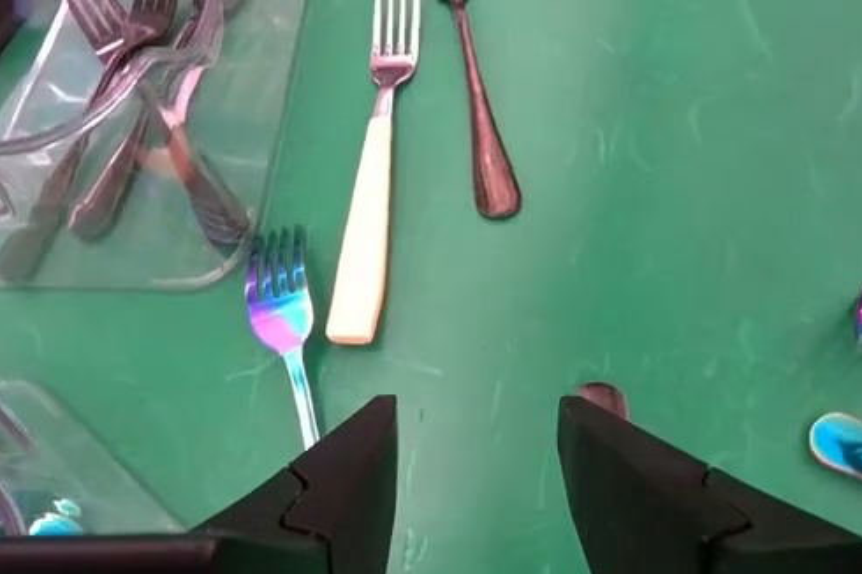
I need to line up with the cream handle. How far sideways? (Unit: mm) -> 36 to the left
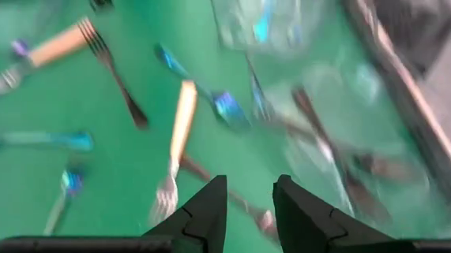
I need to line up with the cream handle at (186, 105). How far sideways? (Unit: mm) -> 70 to the left
